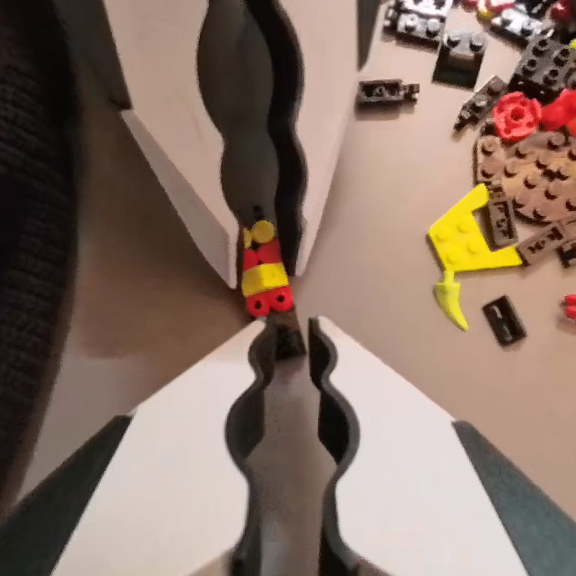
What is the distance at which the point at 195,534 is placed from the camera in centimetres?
6.8

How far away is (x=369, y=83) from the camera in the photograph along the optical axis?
19.5 centimetres

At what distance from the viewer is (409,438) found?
0.283ft

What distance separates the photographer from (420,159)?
0.192 m

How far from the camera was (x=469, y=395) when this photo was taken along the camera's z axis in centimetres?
17.0

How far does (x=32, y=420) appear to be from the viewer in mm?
182

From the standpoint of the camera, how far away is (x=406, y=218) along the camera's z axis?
0.187 meters

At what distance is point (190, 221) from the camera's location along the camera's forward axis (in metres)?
0.158
